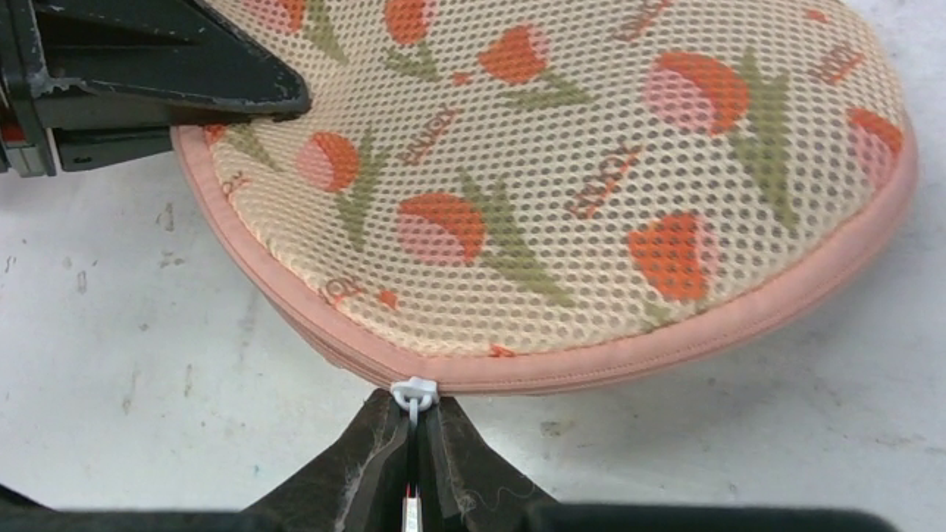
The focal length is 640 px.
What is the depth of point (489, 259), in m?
0.152
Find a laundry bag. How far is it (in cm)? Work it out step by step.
Pixel: (570, 194)
Endpoints: (190, 184), (914, 184)
Span in the image = 914 - 190 = 724 px
Actual span: about 18.2 cm
Distance from the camera = focal length * actual span / span in the image = 640 * 18.2 / 724 = 16.1 cm
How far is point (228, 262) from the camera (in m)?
0.279
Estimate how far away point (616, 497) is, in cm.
19.9
